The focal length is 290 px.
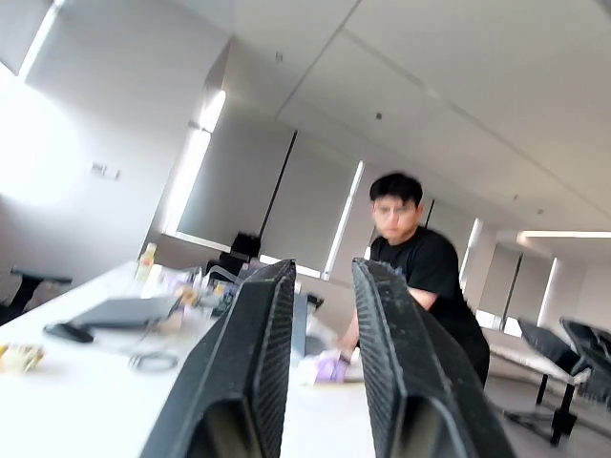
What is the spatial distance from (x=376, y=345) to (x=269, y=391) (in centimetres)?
2.5

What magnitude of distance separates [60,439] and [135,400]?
0.478 ft

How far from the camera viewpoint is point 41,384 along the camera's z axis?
49.6cm

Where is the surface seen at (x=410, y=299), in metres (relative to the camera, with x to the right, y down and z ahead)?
(0.023, 0.013, 0.071)

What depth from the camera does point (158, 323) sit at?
944mm

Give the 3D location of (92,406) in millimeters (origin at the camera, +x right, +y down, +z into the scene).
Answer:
(-377, 267, 485)

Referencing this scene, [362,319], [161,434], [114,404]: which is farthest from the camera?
[114,404]

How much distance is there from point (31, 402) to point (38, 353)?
0.106 m

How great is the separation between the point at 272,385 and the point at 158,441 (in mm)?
24

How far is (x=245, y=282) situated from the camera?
0.262ft

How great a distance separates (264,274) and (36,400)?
61.5 centimetres

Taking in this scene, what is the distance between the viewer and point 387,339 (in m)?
0.061

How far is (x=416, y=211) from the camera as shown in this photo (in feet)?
3.912

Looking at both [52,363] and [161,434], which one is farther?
[52,363]

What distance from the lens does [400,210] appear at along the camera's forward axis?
115.3 cm

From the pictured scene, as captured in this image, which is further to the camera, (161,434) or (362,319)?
(362,319)

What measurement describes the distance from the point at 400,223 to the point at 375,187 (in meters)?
0.181

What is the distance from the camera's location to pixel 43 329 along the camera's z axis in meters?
0.660

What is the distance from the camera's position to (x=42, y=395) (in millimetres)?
471

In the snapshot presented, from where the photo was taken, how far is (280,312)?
75 mm

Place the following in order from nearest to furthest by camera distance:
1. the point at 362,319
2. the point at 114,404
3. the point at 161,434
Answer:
the point at 161,434 < the point at 362,319 < the point at 114,404

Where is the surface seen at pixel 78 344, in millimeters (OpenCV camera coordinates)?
(-551, 225, 672)
